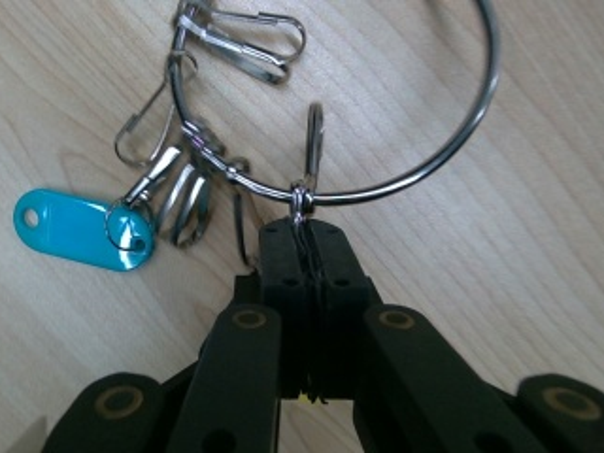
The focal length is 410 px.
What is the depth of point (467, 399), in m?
0.05
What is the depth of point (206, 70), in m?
0.13
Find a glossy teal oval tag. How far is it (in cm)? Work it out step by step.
Pixel: (57, 219)
Opposite edges: (14, 212), (151, 248)
Apparent span = sqrt((151 - 14)^2 + (248 - 212)^2) = 142 px
Real span: about 4.5 cm
Depth = focal length * real span / apparent span = 410 * 4.5 / 142 = 13.0 cm
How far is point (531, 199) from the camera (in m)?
0.13
